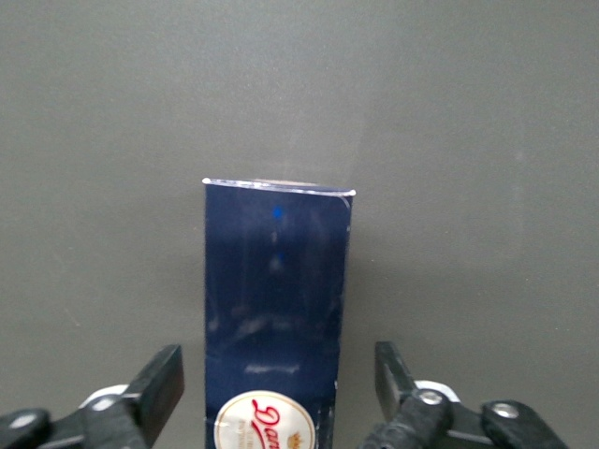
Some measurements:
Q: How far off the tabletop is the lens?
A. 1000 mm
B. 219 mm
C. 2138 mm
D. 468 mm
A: B
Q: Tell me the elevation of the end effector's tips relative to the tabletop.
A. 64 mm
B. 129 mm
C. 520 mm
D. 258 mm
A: A
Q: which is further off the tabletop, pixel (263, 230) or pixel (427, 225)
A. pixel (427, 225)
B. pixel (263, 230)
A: B
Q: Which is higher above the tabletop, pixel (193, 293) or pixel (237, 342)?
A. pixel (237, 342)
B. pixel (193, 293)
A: A
